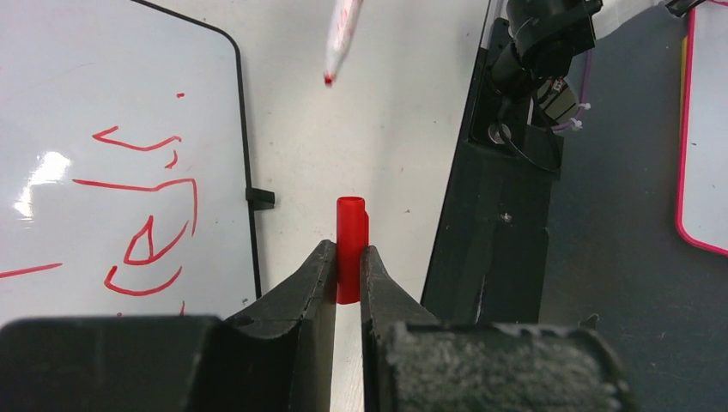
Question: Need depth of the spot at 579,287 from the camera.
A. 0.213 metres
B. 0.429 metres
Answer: B

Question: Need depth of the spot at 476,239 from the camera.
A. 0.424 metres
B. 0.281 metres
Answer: A

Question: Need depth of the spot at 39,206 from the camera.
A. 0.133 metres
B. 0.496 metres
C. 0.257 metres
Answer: C

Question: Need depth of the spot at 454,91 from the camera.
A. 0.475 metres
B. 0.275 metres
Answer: A

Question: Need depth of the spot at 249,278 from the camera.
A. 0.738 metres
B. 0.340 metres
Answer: B

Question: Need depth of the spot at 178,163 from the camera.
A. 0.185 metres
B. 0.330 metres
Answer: B

